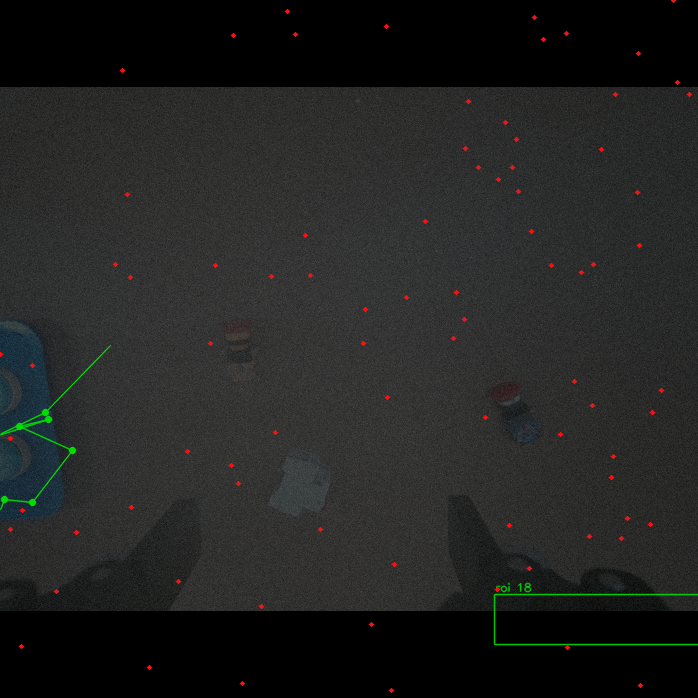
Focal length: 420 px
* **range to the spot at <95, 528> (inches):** 23
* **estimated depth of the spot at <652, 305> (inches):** 22
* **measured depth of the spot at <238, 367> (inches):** 21
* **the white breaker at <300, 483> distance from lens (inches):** 22
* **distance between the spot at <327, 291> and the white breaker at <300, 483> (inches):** 10
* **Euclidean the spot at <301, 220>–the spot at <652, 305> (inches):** 18
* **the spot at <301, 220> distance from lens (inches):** 21
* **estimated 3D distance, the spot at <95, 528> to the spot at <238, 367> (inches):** 13
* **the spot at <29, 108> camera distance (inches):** 20
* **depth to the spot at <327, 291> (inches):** 21
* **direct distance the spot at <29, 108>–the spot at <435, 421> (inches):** 25
